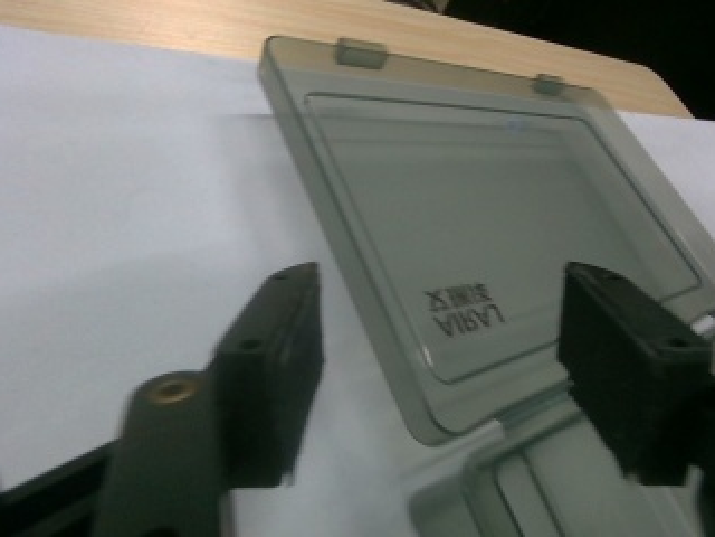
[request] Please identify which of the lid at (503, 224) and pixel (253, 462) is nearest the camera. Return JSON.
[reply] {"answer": "pixel (253, 462)"}
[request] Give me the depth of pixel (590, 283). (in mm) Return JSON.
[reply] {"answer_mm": 87}
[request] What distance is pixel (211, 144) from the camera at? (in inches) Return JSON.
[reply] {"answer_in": 6.5}
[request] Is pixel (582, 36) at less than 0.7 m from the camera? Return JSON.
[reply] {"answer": false}
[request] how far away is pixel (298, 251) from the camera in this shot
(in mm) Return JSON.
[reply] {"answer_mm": 156}
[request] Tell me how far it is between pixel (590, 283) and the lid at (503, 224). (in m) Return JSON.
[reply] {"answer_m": 0.126}
